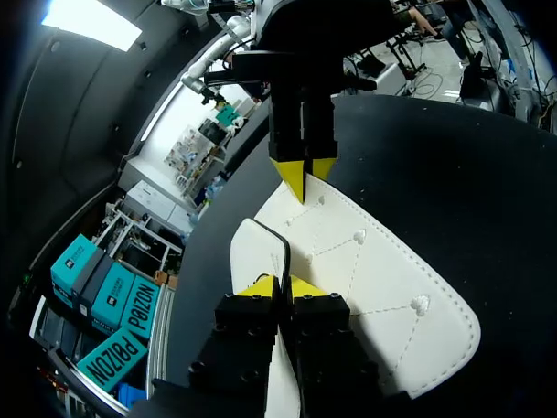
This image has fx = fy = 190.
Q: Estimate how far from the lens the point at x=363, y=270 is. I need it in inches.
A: ~3.7 in
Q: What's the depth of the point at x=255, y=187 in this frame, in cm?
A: ~42.0 cm
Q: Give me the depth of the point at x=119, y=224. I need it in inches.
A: ~111.1 in
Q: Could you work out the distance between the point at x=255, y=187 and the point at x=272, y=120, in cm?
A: ~29.3 cm
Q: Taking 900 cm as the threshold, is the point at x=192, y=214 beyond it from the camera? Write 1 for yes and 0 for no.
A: 0
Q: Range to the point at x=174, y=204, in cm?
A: ~435.4 cm
